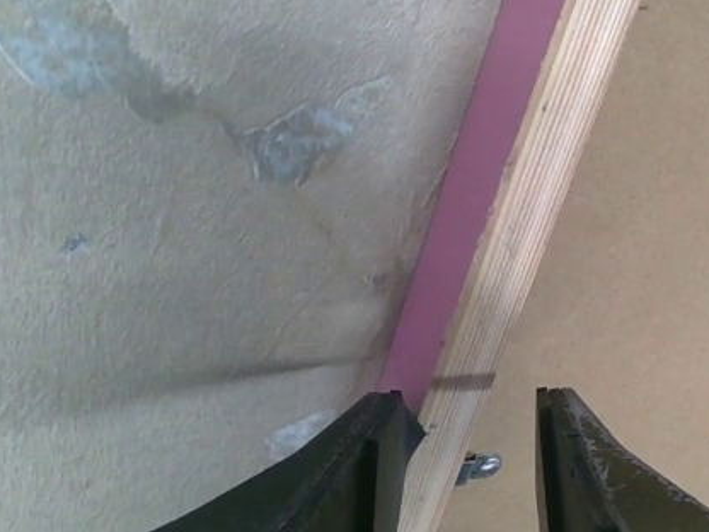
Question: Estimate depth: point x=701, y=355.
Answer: Around 198 mm.

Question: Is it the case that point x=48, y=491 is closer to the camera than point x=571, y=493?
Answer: No.

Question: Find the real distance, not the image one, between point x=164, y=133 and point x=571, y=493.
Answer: Around 87 mm.

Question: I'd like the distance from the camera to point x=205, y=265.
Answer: Around 143 mm.

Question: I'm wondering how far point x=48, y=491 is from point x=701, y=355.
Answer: Around 164 mm.

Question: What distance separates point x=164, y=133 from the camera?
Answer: Around 130 mm.

